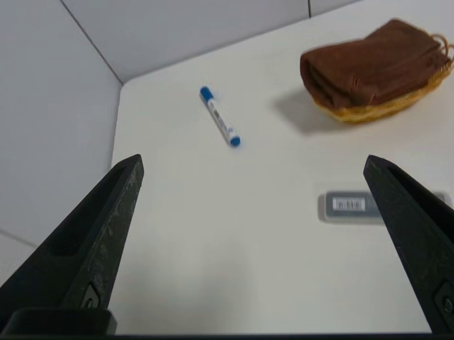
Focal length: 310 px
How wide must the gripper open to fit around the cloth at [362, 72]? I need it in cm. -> Around 8.3 centimetres, I'd say.
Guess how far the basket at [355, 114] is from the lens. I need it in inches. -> Looks like 14.8 inches.
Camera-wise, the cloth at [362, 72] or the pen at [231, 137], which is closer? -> Looks like the cloth.
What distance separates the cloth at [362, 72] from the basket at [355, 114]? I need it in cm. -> Approximately 5.3 centimetres.
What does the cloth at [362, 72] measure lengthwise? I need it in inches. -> Roughly 6.3 inches.
